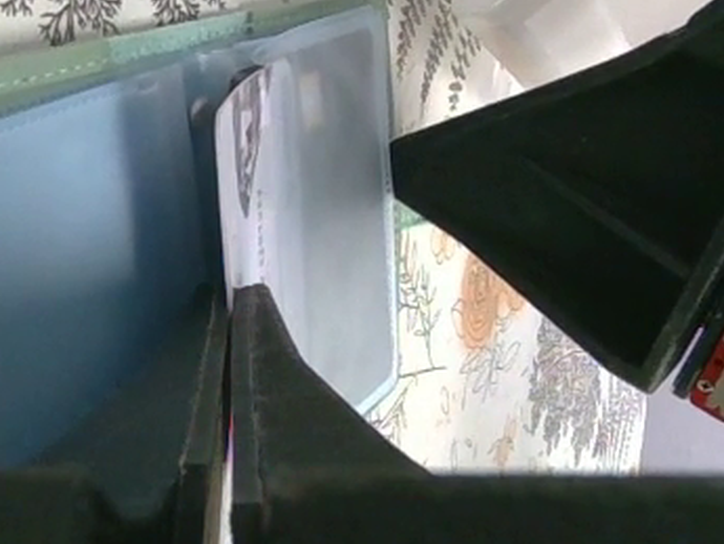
Between the surface at (527,156) and the surface at (19,372), how far is it?
Around 11.7 cm.
Find which of the surface at (492,36) and the surface at (32,34) lies farther from the camera.
The surface at (492,36).
how far away is the surface at (32,34) from the surface at (481,181)
Around 10.8 cm.
